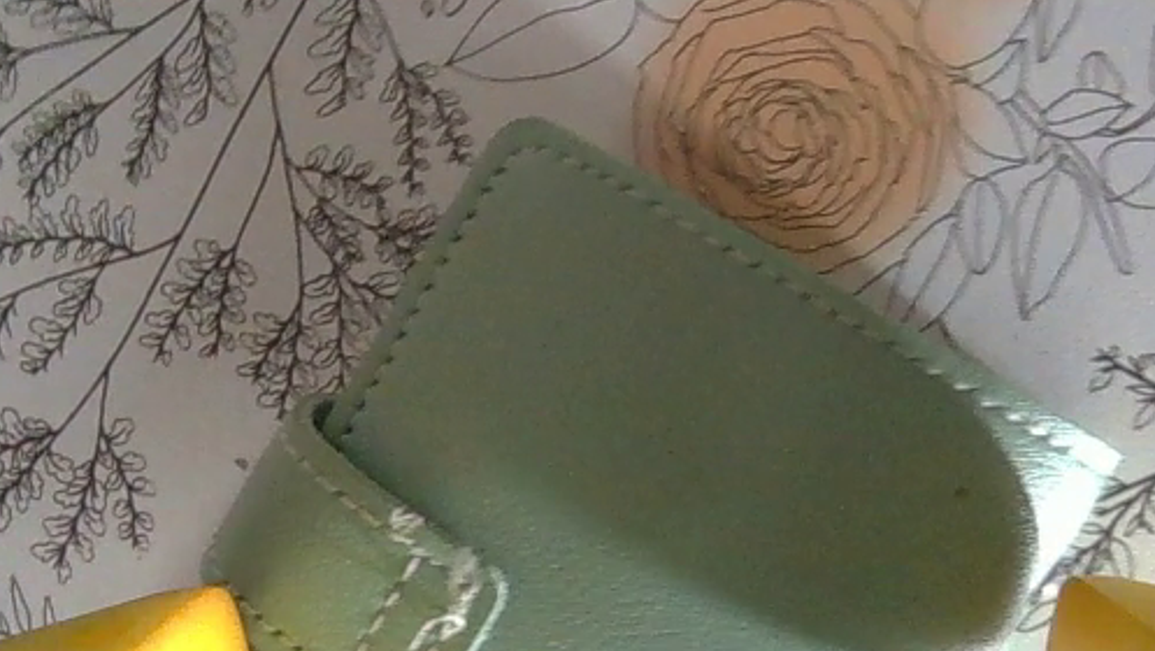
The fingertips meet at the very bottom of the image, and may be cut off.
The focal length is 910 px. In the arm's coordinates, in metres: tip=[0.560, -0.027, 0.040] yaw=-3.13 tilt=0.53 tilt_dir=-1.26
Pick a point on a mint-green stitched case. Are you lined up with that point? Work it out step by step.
Mint-green stitched case: pixel (675, 519)
Where the gripper would land: (648, 631)
Gap right in the image ≈ 0.003 m
Gap up in the image ≈ 0.011 m
Image right, in the arm's axes = (cos(yaw), sin(yaw)) = (cos(-3.13), sin(-3.13)) = (-1.000, -0.012)
Image up, in the arm's axes = (-sin(yaw), cos(yaw)) = (0.012, -1.000)
Move = gap right × image right + gap up × image up = 0.003 × (-1.000, -0.012) + 0.011 × (0.012, -1.000) = (-0.003, -0.011) m
New position = tip + move = (0.560, -0.027) + (-0.003, -0.011) = (0.557, -0.038) m
Distance to move = √((-0.003)² + (-0.011)²) = 0.011 m
Lined up (within 0.02 m)? 0.011 < 0.02, so yes
